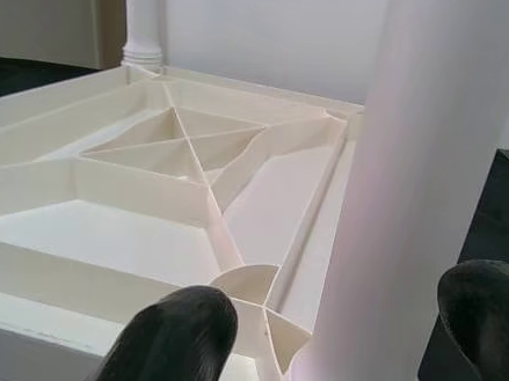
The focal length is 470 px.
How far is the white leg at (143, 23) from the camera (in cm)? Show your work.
Real size ≈ 3.7 cm
Opposite edges: (128, 23), (158, 23)
Apparent size = 158 − 128 = 30 px
Distance = focal length × real size / apparent size = 470 × 3.7 / 30 = 58.0 cm
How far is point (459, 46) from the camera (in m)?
0.101
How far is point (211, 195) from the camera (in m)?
0.283
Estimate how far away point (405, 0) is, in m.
0.104
